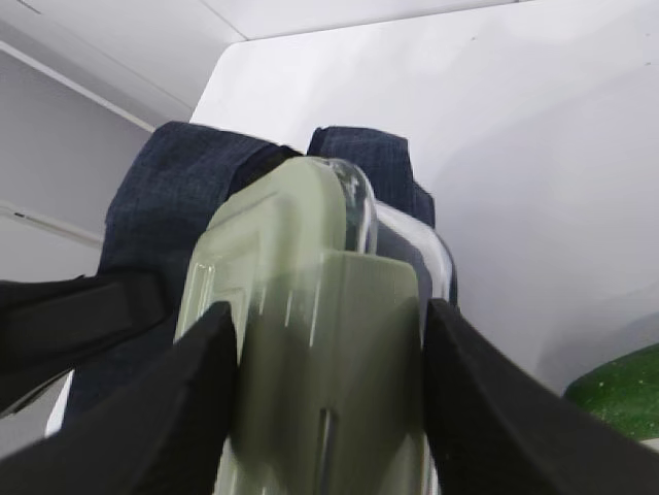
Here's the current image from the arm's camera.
1. How far away does the spot at column 556, row 104 sit from the point where this was shot?
I'd estimate 383 millimeters.
2. What is the distance between the camera and the spot at column 135, row 134?
1437 millimeters, roughly.
3. Can you measure the spot at column 146, row 262 to the spot at column 559, row 88?
It's about 323 millimeters.
4. Kindly provide the distance between the spot at column 135, row 134 and the spot at column 556, row 104.
1291 millimeters or so.
5. Figure out whether the spot at column 12, row 159 or the spot at column 523, row 348 is nearer the camera.
It's the spot at column 523, row 348.
6. Measure the spot at column 12, row 159 to the spot at column 523, row 348, straight line.
The distance is about 1266 millimeters.
7. I need to know which is nearer the camera, the spot at column 559, row 88 or the spot at column 146, row 262.
Pretty sure it's the spot at column 146, row 262.
8. The spot at column 546, row 44 — depth?
Roughly 407 millimeters.
